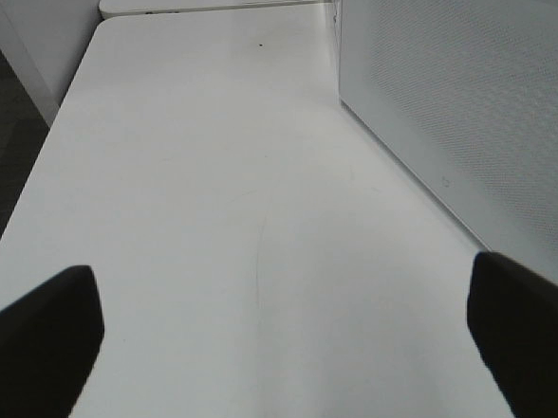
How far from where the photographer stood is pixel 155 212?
0.470m

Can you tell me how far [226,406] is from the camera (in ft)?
1.167

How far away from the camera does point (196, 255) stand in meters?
0.436

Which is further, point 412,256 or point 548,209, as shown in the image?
point 412,256

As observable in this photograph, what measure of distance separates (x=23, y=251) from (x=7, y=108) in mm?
1594

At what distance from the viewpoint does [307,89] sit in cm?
56.6

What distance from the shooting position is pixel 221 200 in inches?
18.61

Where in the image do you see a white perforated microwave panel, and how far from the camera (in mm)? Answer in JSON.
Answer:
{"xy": [477, 107], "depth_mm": 340}

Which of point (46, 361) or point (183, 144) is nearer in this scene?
point (46, 361)

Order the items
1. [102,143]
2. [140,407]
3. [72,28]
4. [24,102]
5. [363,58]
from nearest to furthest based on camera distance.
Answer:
1. [140,407]
2. [363,58]
3. [102,143]
4. [72,28]
5. [24,102]

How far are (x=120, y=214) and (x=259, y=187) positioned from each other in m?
0.141

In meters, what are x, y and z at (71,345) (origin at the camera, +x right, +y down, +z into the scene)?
(-0.047, 0.031, 0.108)

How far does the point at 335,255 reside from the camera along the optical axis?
0.425m

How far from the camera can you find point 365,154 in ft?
1.625

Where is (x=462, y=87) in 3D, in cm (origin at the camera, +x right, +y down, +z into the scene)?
(13.7, -9.0, 34.5)

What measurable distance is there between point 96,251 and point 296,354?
0.699 ft

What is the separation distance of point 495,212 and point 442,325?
9.9cm

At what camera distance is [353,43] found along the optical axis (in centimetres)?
45.8
